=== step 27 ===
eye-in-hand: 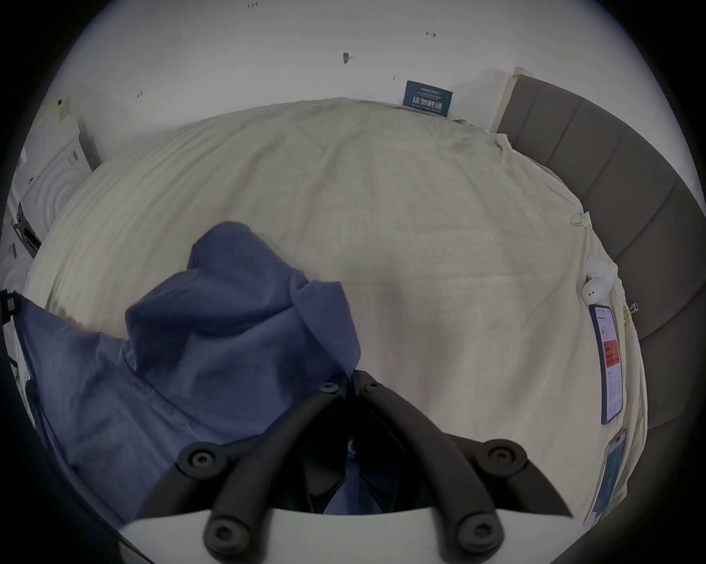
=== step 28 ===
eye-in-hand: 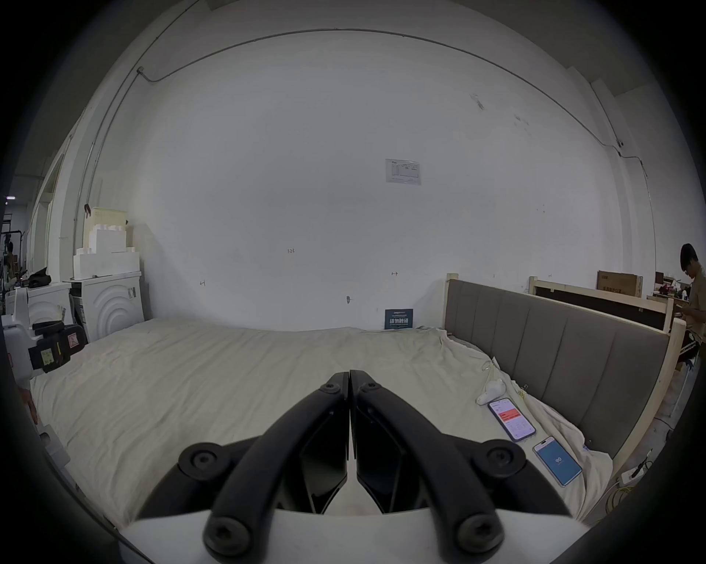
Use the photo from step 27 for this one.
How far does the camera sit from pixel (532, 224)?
Somewhere near 21.4 cm.
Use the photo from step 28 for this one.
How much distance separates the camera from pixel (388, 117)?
Approximately 110.0 cm.
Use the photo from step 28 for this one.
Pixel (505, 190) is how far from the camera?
118.9 cm or so.
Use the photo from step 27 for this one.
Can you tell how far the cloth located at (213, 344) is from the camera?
The camera is 11.8 cm from the cloth located at (213, 344).
